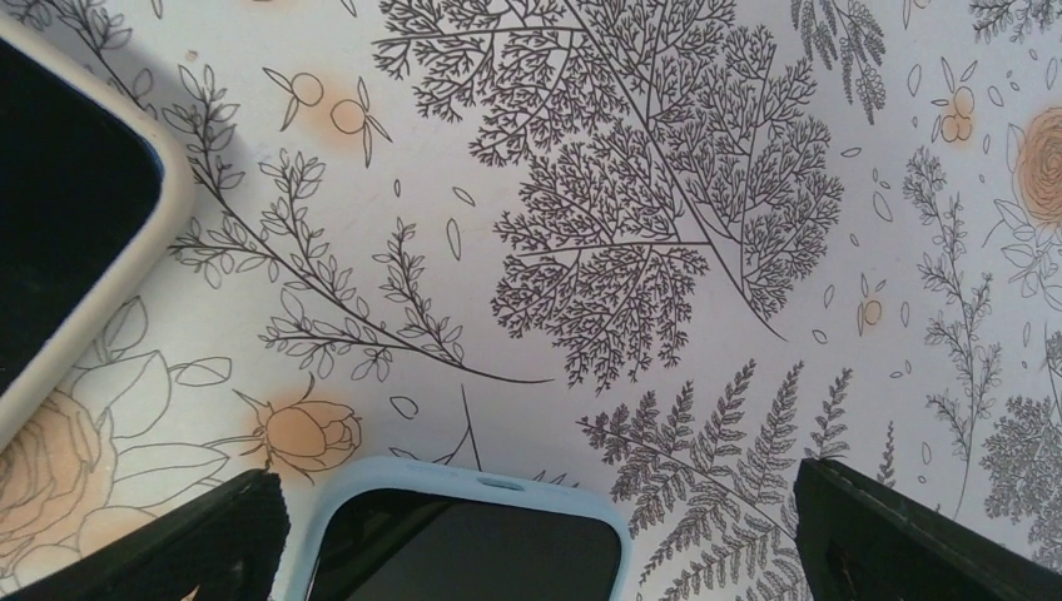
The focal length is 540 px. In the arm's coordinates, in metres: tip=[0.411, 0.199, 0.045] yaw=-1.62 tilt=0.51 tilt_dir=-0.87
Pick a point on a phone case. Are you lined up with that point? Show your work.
Phone case: pixel (377, 472)
Going straight down, the gripper lands at: (490, 435)
Error right in the image ≈ -0.026 m
Error up in the image ≈ -0.003 m
Image right, in the arm's axes = (cos(yaw), sin(yaw)) = (cos(-1.62), sin(-1.62)) = (-0.049, -0.999)
Image up, in the arm's axes = (-sin(yaw), cos(yaw)) = (0.999, -0.049)
Move = error right × image right + error up × image up = -0.026 × (-0.049, -0.999) + (-0.003) × (0.999, -0.049) = (-0.002, 0.026) m
Goal = tip + move = (0.411, 0.199) + (-0.002, 0.026) = (0.409, 0.225) m
Distance to move = √((-0.002)² + 0.026²) = 0.026 m
Lined up (within 0.02 m)? 0.026 ≥ 0.02, so no
